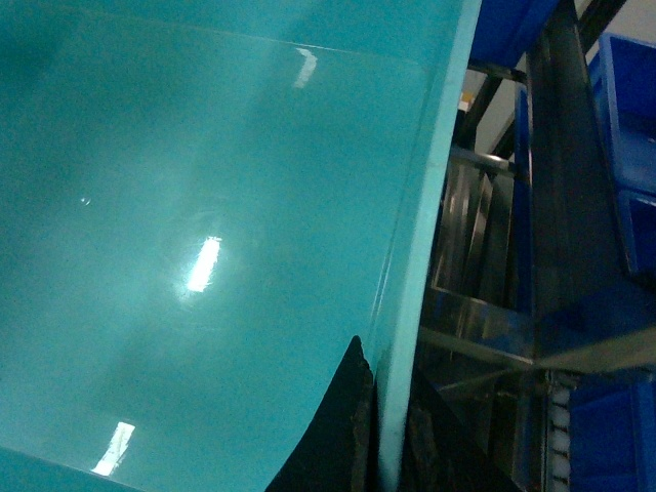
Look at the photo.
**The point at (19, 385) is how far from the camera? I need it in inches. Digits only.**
6.6

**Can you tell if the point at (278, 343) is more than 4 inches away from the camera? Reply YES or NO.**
YES

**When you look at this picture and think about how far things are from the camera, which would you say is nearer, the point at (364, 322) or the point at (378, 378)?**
point at (378, 378)

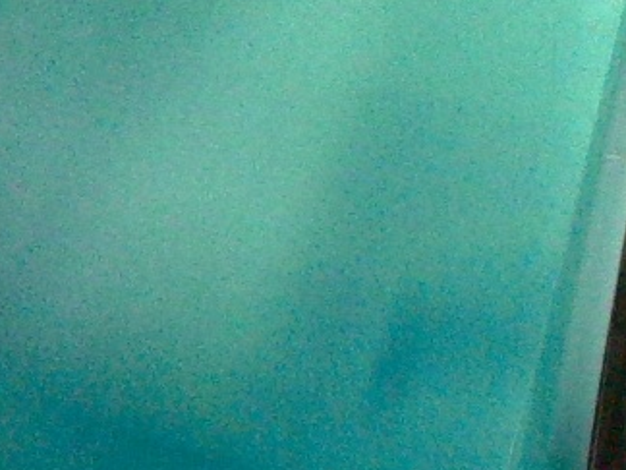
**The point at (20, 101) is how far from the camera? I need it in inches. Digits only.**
8.9

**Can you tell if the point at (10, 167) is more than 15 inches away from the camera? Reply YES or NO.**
NO

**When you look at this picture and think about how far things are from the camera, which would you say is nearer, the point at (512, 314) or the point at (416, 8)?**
point at (512, 314)

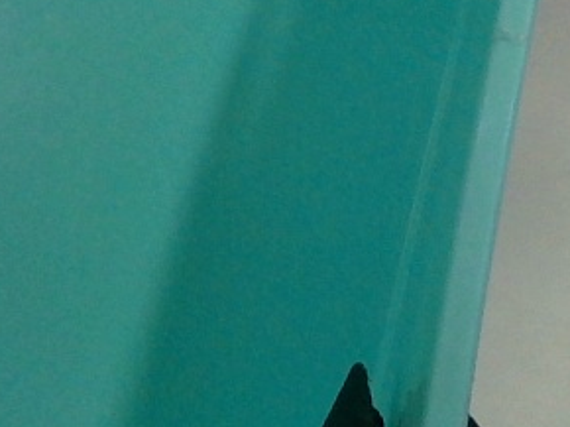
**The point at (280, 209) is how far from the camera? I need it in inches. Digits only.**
7.1

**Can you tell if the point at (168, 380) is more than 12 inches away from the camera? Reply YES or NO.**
NO

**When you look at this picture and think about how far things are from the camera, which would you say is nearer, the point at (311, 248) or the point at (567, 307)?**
point at (311, 248)

